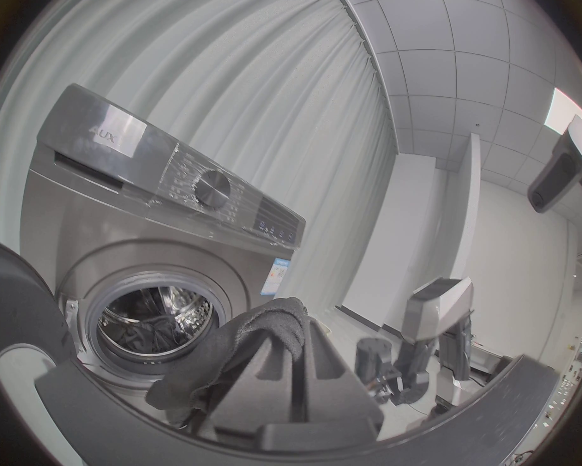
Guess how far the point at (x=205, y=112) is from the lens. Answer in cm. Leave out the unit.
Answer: 56.7
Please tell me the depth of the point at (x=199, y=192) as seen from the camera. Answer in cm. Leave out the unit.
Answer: 23.2
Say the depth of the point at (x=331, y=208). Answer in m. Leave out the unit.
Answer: 1.374
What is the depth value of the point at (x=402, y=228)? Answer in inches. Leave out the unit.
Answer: 87.2
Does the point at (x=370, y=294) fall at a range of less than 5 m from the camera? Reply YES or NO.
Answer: YES.
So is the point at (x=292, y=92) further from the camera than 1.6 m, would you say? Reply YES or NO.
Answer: NO.
